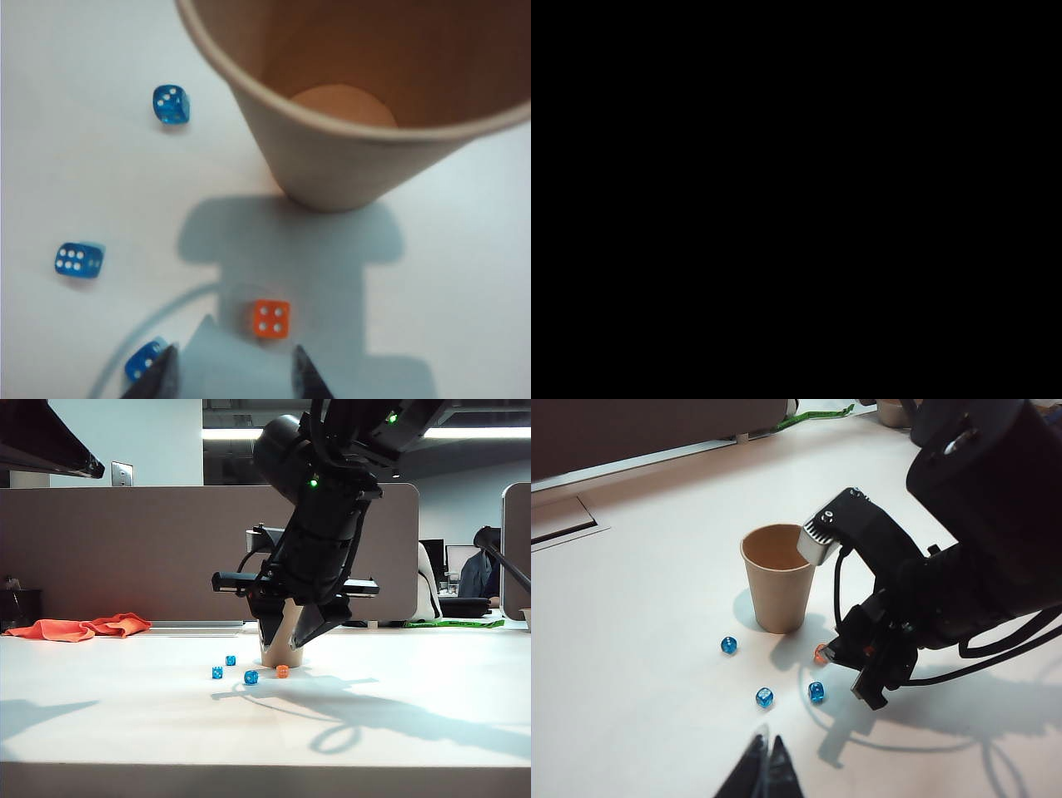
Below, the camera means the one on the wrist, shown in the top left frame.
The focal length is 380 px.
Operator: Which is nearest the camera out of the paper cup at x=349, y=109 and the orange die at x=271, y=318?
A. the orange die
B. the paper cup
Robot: A
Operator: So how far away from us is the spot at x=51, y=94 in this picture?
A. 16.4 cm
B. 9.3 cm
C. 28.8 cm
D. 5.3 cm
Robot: A
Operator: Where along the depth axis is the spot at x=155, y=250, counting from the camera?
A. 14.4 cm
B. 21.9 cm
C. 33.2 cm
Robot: A
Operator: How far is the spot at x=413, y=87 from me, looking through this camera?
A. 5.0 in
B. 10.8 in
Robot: A
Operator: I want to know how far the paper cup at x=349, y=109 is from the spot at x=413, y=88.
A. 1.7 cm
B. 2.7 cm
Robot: B
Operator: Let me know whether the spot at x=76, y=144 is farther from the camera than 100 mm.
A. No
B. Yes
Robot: B
